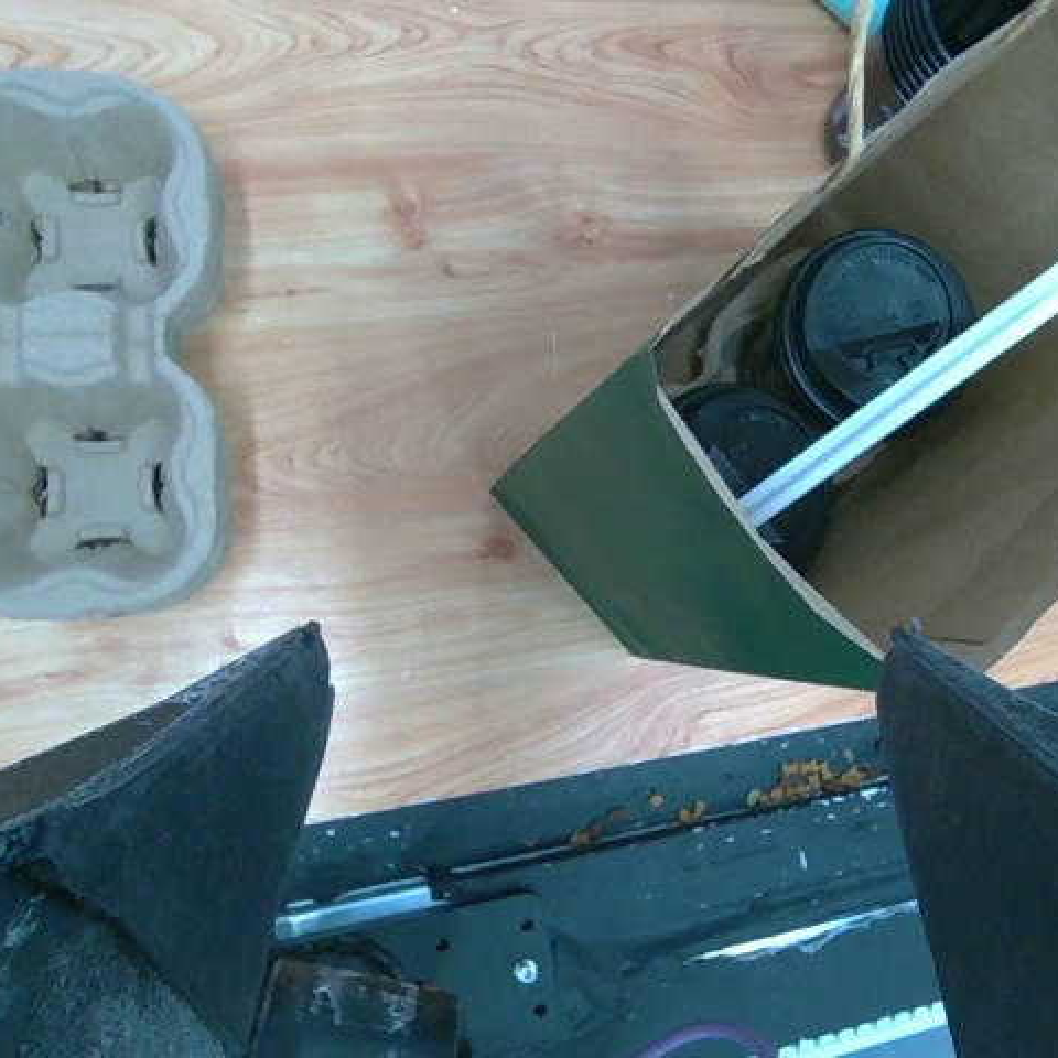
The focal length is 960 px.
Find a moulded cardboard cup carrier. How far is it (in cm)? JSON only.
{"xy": [71, 490], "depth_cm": 39.6}
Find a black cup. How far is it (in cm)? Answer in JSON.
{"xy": [871, 303], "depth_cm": 39.6}
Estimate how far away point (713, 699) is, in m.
0.490
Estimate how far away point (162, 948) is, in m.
0.091
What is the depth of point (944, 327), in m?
0.401
